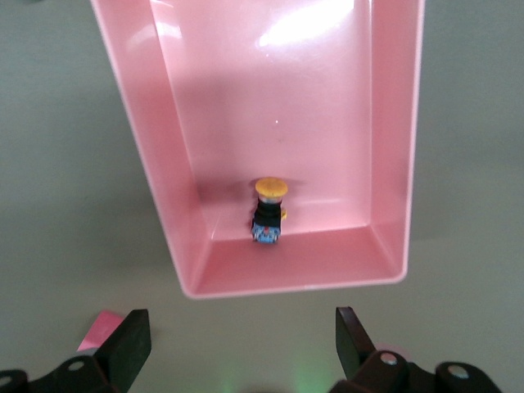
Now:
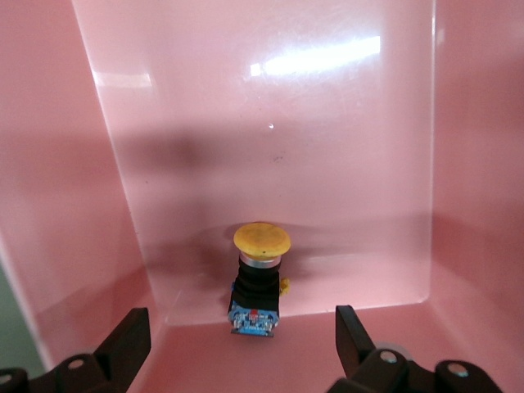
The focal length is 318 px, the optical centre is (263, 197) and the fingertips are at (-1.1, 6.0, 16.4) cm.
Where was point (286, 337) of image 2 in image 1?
[285, 245]
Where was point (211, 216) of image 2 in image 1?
[240, 173]
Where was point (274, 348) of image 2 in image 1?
[278, 250]
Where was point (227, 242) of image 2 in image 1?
[251, 189]
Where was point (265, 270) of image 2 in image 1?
[273, 205]
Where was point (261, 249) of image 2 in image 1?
[271, 192]
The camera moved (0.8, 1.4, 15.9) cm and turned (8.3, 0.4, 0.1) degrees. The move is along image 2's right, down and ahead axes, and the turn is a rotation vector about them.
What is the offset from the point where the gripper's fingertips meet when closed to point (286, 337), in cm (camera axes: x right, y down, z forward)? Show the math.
In image 1: (285, 245)
Lens distortion: small
Without the rotation = (285, 245) rotated by (-8.3, -0.4, -0.1) degrees = (284, 293)
Shift in y = 293 - 337 = -44 px
Pixels from centre = 293 - 197 = 96 px
Depth = (focal length * move down - pixels from centre * move ahead) / shift = (318 * 1.4 - 96 * 15.9) / (-44) = (445.2 - 1526.4) / (-44) = -1081.2 / (-44) = 24.6 cm
Right of the camera = (x - centre x) * depth / focal length = (286 - 263) * 24.6 / 318 = 1.8 cm
Down from the camera = (y - centre y) * depth / focal length = (337 - 197) * 24.6 / 318 = 10.8 cm
Offset = (right, down, depth) - fingertips = (1.8, 10.8, 24.6) - (-1.1, 6.0, 16.4) = (2.9, 4.8, 8.2) cm
Would the fingertips close on that exact spot? no
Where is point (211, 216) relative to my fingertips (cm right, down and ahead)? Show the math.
In image 1: (240, 173)
Lens distortion: small
Without the rotation = (240, 173) rotated by (-8.3, -0.4, -0.1) degrees = (238, 219)
Shift in x = 238 - 211 = 27 px
Pixels from centre = 238 - 263 = -25 px
Depth = (focal length * move right - pixels from centre * move ahead) / shift = (318 * 0.8 - (-25) * 15.9) / 27 = (254.4 - (-397.5)) / 27 = 651.9 / 27 = 24.1 cm
Right of the camera = (x - centre x) * depth / focal length = (211 - 263) * 24.1 / 318 = -3.9 cm
Down from the camera = (y - centre y) * depth / focal length = (216 - 197) * 24.1 / 318 = 1.4 cm
Offset = (right, down, depth) - fingertips = (-3.9, 1.4, 24.1) - (-1.1, 6.0, 16.4) = (-2.8, -4.6, 7.7) cm
Would the fingertips close on that exact spot? no
